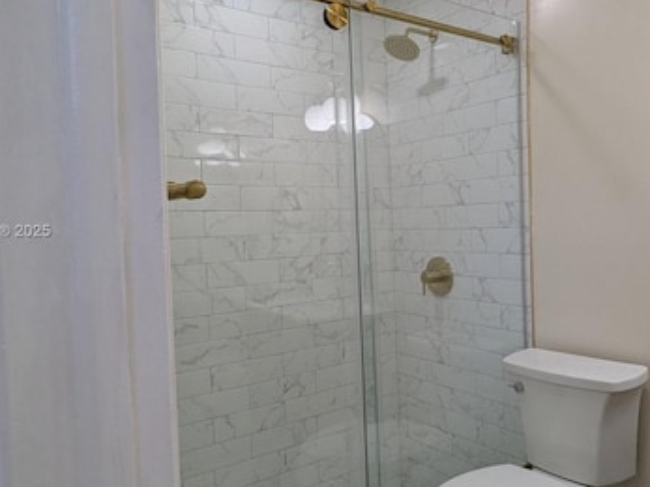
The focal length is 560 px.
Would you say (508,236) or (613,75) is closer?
(613,75)

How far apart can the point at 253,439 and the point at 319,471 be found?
0.30 m

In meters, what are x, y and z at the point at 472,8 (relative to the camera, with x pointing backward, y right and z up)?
(-2.26, 0.62, 0.98)

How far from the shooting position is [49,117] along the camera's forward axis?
39cm

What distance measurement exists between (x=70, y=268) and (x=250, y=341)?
2.01m

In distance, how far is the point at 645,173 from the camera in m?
1.73

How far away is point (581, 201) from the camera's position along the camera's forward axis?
1.93 meters

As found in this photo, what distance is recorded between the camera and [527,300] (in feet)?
7.07

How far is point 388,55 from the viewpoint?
86.9 inches

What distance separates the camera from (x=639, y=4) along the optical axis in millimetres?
1721

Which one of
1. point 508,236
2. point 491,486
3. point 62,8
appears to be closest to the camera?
point 62,8

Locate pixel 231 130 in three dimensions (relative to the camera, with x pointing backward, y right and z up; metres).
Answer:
(-2.35, -0.36, 0.46)

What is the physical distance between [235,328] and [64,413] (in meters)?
1.98

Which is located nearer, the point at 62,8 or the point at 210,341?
the point at 62,8

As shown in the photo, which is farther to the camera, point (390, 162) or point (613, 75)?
point (390, 162)

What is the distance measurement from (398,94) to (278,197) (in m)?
0.65

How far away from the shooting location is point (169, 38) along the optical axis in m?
2.23

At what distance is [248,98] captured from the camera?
2.40m

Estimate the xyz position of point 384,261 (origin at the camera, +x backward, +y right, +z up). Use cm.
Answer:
(-225, 25, -7)

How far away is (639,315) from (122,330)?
1804mm

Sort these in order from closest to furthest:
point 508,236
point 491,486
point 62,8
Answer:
point 62,8, point 491,486, point 508,236

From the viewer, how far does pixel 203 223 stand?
231 centimetres

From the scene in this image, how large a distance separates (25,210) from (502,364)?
80.1 inches
